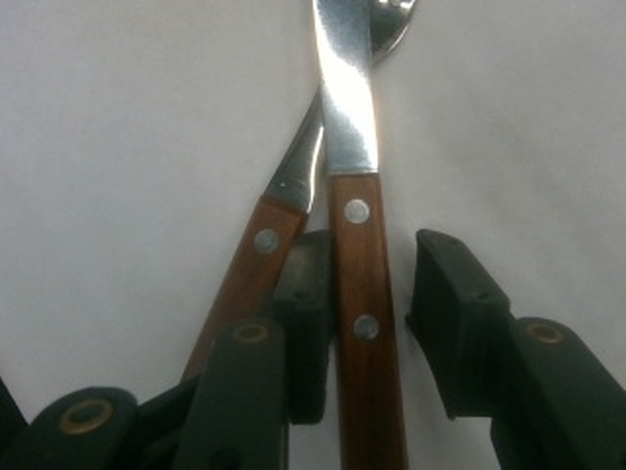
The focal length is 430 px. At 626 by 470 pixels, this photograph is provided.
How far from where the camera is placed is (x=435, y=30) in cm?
11.8

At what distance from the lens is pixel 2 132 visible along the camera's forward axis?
0.394ft

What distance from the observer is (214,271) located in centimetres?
11.1

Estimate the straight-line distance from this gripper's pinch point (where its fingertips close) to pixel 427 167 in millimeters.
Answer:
31

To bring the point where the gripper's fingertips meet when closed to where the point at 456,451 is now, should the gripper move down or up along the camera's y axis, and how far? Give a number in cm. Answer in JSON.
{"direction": "down", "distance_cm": 4.4}

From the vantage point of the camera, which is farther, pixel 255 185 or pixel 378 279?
pixel 255 185

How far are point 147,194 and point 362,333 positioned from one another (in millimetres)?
69

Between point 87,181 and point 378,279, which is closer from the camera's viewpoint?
point 378,279

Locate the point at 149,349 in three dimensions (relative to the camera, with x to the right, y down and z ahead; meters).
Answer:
(-0.042, 0.029, 0.110)

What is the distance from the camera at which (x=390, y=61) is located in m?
0.115

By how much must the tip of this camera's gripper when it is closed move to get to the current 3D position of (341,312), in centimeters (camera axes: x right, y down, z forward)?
(-0.9, 0.7, -2.6)

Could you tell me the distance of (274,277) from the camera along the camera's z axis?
0.325ft

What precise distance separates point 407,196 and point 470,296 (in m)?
0.050

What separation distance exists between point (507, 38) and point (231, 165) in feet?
0.278

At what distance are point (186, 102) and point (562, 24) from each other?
0.353 ft

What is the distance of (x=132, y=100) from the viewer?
0.391 feet

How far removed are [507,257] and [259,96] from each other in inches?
3.12

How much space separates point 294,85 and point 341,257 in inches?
2.20

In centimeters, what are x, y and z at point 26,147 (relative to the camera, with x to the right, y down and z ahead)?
(-7.8, -2.4, 11.9)

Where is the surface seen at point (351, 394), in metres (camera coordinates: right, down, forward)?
(0.008, 0.032, 0.084)

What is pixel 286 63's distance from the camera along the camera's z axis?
4.66 inches

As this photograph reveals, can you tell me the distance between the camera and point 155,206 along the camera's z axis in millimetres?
115

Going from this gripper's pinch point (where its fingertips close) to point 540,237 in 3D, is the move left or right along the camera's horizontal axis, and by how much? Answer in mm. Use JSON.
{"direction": "right", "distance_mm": 45}

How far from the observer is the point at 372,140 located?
0.334 feet

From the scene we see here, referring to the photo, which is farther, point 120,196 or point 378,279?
point 120,196
